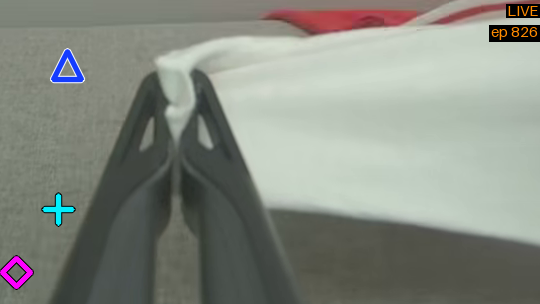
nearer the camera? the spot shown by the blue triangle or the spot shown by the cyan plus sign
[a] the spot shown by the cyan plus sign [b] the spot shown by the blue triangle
a
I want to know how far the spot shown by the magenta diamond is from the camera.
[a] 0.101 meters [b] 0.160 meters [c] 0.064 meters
b
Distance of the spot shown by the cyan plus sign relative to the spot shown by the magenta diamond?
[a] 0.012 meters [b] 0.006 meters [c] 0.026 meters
c
